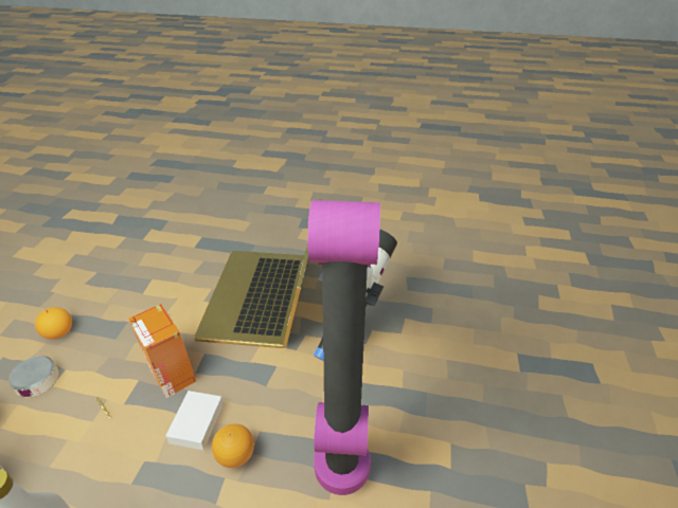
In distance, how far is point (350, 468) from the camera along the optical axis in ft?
2.658

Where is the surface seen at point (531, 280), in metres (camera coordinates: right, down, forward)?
(0.499, 0.070, 1.235)

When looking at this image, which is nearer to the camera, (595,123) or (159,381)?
(159,381)

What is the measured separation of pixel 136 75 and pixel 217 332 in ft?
6.032

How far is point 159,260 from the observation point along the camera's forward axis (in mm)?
1304

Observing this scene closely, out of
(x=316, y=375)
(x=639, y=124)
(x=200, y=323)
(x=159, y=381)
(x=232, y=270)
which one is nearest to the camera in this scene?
(x=159, y=381)

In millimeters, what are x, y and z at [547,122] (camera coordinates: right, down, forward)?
(855, -542, 1954)

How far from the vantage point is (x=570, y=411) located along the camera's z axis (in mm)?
948

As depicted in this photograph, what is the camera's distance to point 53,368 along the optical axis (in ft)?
3.264

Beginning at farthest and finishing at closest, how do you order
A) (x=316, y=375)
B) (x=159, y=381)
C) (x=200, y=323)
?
(x=200, y=323) → (x=316, y=375) → (x=159, y=381)

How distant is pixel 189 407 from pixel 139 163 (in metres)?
1.092

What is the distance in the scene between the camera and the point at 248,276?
123.5cm

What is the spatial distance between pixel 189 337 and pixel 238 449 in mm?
352

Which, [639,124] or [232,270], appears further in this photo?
[639,124]

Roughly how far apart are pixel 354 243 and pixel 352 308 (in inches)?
4.06

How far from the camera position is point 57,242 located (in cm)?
136.6

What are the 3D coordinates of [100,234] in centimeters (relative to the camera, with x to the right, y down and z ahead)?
(-70.0, -5.7, 139.5)

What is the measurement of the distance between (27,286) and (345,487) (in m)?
0.972

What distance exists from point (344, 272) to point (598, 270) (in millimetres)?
963

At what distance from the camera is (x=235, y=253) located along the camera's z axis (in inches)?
51.47

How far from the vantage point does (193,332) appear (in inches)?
43.61

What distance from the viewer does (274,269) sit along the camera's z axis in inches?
49.42
